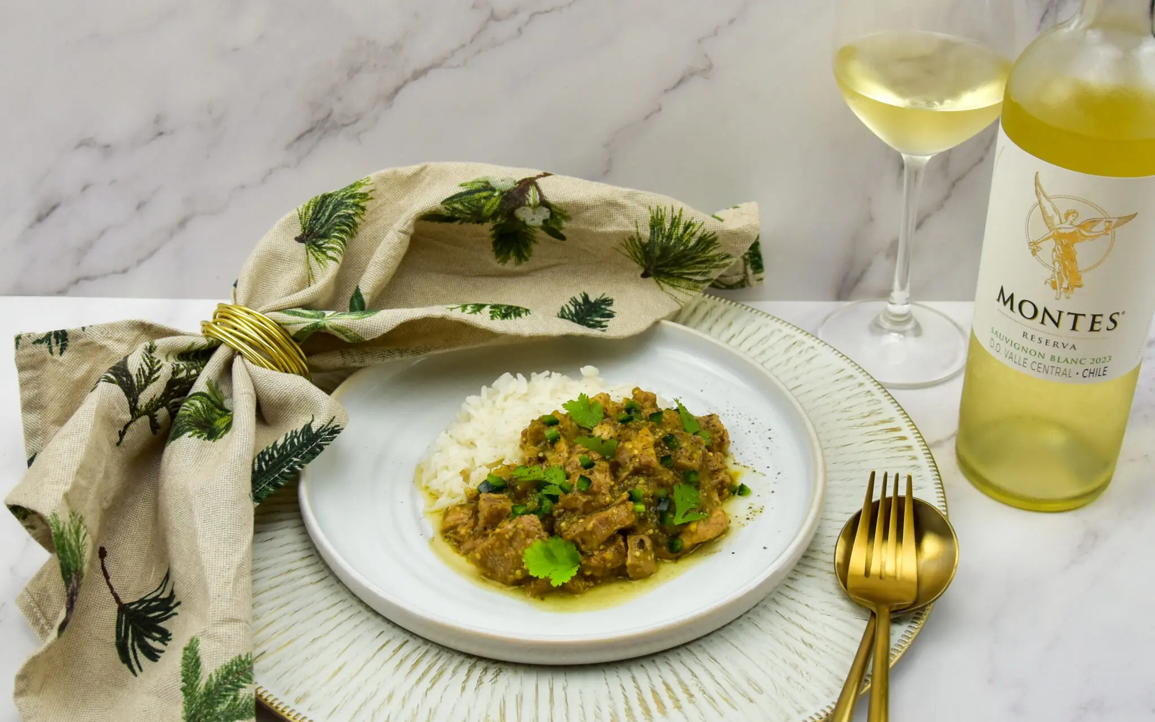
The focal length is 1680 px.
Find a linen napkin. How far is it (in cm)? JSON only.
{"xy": [248, 428], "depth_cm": 66.2}
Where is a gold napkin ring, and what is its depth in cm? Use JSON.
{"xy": [256, 339], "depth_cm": 70.5}
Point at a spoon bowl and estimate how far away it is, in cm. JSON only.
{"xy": [928, 552], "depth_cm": 64.5}
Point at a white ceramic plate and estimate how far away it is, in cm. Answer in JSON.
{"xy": [669, 684], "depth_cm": 60.7}
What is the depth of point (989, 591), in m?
0.66
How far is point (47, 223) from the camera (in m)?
0.82
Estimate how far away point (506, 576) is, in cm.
65.1
